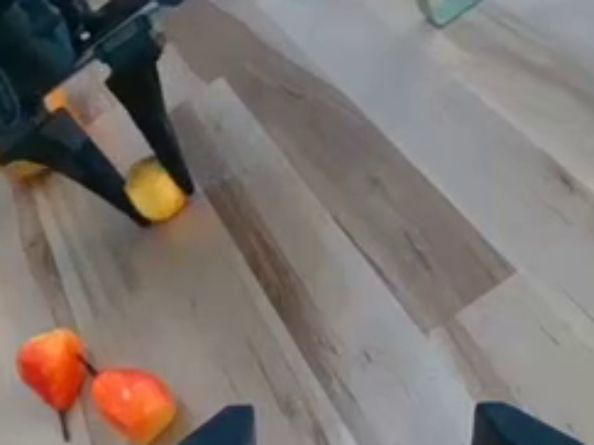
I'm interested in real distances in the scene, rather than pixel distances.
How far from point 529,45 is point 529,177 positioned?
0.083 meters

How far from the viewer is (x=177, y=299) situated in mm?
372

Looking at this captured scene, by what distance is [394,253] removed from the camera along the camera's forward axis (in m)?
0.335

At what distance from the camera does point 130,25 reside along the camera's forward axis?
365 mm

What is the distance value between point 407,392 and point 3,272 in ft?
0.839

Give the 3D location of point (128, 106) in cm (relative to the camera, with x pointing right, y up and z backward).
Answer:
(-8.0, 5.4, -38.2)

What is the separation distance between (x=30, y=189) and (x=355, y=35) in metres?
0.213

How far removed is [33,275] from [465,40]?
258mm

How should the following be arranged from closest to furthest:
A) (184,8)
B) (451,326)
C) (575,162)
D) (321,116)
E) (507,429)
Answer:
(507,429)
(451,326)
(575,162)
(321,116)
(184,8)

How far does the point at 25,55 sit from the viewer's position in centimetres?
34.6

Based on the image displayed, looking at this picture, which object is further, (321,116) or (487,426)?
(321,116)

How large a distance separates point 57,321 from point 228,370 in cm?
11.3

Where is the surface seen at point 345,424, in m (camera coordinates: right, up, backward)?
(0.019, -0.076, -0.293)

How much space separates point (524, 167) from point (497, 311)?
0.072 meters

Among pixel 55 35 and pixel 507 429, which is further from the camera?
pixel 55 35

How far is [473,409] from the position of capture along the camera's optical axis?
0.906 ft

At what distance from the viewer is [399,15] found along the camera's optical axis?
1.434 ft

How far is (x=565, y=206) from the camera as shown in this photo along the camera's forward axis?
31.5 centimetres

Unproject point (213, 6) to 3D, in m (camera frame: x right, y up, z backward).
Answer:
(-0.053, 0.138, -0.523)

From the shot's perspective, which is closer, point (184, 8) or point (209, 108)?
point (209, 108)

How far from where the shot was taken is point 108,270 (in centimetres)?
40.4

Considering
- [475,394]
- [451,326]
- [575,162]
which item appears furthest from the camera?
[575,162]

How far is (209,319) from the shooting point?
35.6 cm
